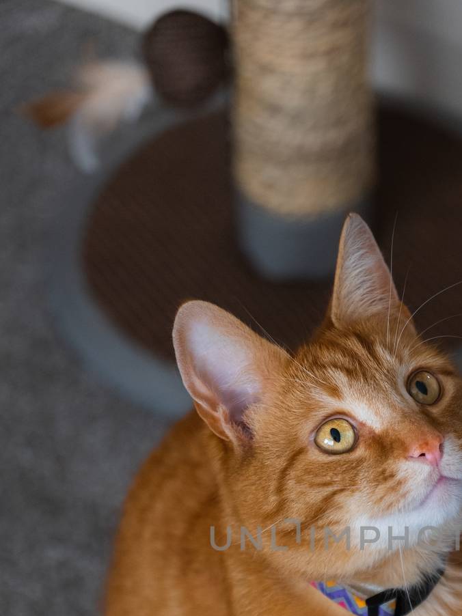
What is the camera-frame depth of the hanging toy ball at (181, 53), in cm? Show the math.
Edge pixels: (184, 8), (184, 110)
Real span across the view ≈ 4.9 cm
Span in pixels = 110 - 8 = 102 px
Focal length ≈ 2460 px
Distance from the camera = focal length · real span / span in pixels = 2460 · 4.9 / 102 = 118.2 cm
